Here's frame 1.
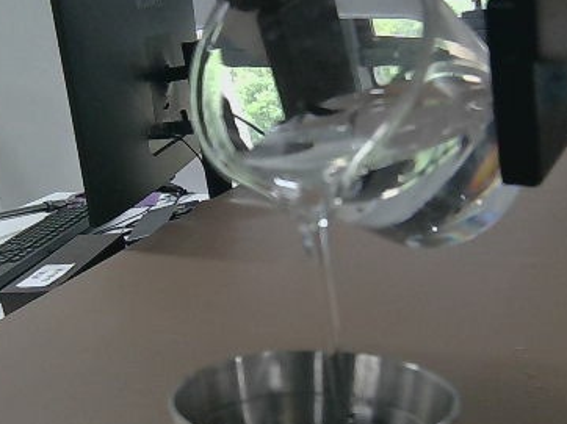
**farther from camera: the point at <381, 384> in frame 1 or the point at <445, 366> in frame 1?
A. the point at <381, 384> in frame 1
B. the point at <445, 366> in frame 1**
B

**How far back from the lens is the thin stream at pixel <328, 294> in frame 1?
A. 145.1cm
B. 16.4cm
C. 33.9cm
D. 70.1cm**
D

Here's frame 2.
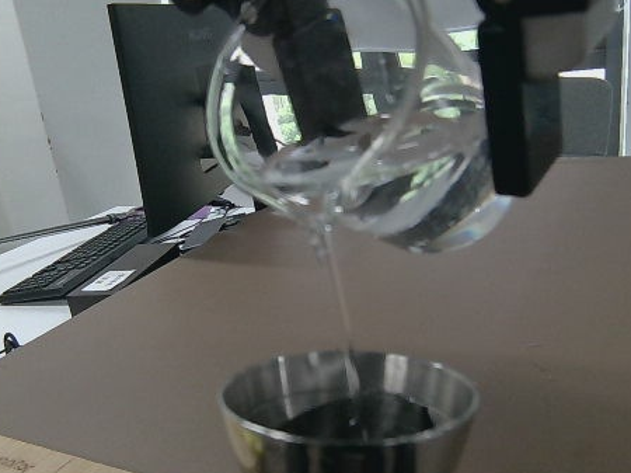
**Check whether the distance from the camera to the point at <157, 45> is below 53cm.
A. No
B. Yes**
A

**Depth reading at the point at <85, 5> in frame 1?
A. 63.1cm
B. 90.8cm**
B

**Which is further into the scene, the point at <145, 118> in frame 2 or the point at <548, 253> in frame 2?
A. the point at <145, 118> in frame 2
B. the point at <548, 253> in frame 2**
A

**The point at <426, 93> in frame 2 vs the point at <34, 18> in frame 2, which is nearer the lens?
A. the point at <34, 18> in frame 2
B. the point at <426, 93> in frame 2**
B

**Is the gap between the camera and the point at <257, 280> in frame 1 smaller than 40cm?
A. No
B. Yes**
A

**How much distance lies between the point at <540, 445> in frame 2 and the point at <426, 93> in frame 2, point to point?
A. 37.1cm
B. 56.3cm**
A

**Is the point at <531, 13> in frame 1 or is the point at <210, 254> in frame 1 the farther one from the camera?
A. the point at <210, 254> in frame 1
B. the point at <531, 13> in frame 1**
A

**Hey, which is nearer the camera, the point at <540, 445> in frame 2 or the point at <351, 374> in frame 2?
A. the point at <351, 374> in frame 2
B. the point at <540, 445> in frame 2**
A

